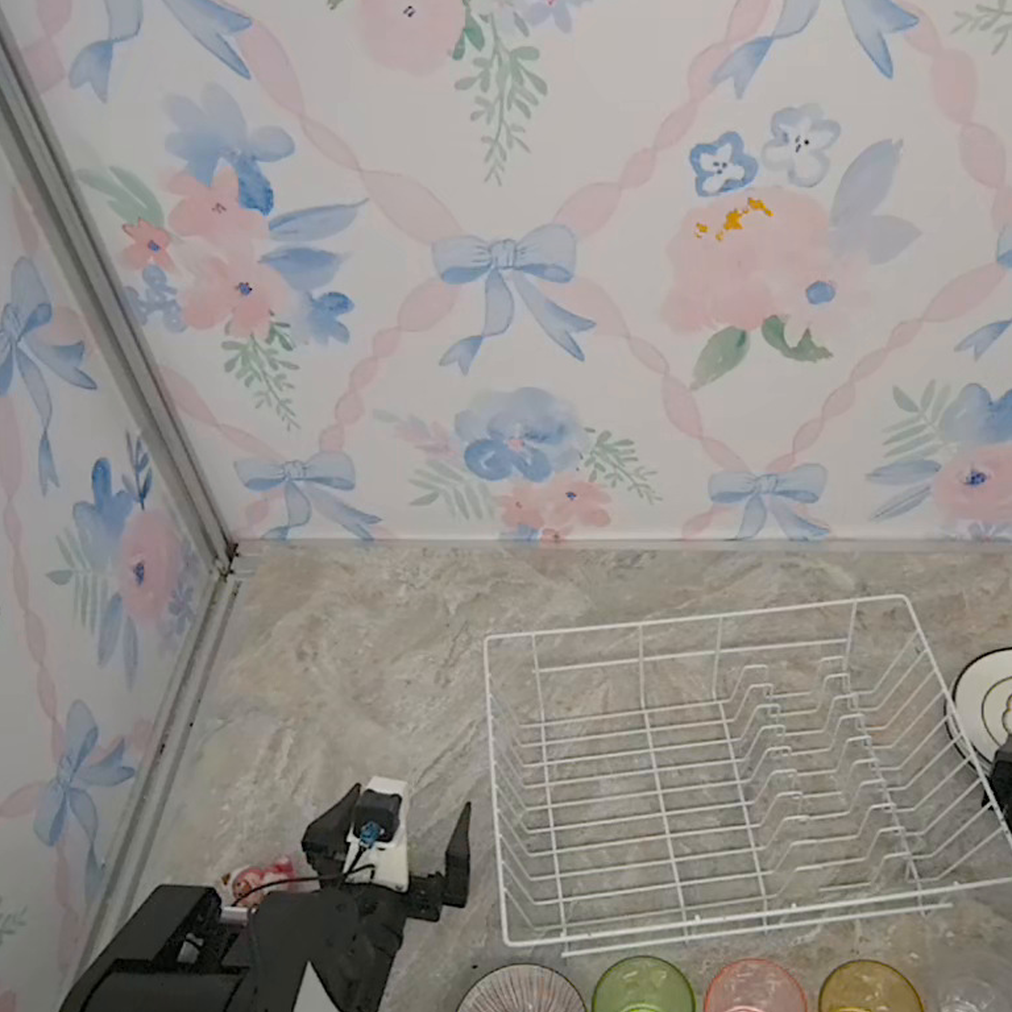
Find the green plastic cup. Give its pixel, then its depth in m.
(645, 1006), 0.863 m
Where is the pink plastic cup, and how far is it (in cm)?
(757, 1011), 86.3 cm
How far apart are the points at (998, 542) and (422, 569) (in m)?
0.734
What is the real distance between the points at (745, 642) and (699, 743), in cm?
15.9
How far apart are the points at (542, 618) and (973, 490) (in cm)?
55.0
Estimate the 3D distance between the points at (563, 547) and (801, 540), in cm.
30.7
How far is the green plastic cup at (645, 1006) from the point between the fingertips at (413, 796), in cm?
27.7
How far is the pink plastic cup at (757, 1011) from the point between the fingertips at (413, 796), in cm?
35.9
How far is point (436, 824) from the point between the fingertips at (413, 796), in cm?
11.1
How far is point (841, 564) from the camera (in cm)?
121.6
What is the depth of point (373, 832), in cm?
74.5
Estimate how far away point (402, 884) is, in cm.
79.8
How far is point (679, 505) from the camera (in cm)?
122.4
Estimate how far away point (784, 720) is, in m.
1.068
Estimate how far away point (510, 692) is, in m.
1.090
